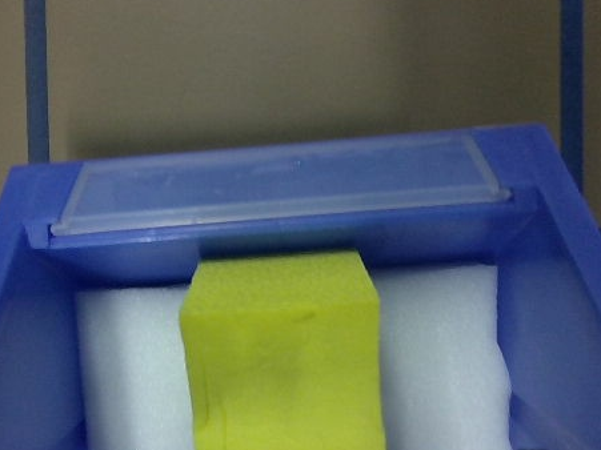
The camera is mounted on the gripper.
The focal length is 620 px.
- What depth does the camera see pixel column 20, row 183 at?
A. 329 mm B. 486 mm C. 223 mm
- C. 223 mm
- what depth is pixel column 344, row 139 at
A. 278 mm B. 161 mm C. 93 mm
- A. 278 mm
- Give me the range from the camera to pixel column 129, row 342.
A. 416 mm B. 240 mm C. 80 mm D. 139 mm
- B. 240 mm
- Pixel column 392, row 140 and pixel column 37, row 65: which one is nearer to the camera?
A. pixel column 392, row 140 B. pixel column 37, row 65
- A. pixel column 392, row 140
